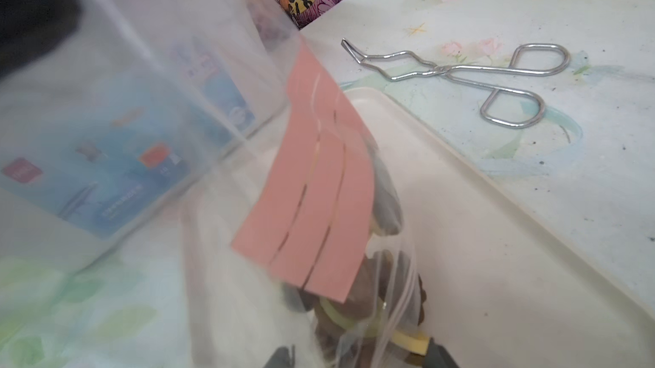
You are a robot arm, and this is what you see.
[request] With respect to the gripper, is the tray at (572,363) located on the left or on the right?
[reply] right
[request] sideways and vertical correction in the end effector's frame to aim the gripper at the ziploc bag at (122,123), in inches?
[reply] left by 7.5 inches, up by 1.4 inches
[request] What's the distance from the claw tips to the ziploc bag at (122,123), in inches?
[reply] about 10.0 inches
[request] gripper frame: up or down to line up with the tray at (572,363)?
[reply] down
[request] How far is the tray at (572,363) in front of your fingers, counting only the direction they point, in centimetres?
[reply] about 2.5 centimetres
